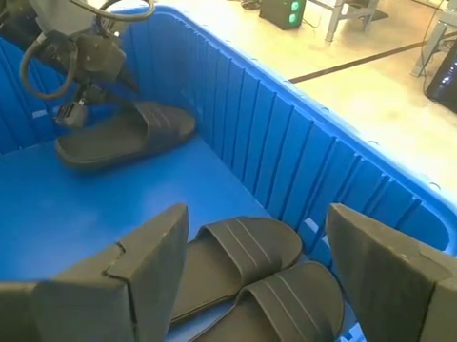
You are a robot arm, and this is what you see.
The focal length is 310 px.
Along its longest axis, the black sandal measures 0.236 meters.
The z-distance from the camera to the black sandal is 0.533 meters.
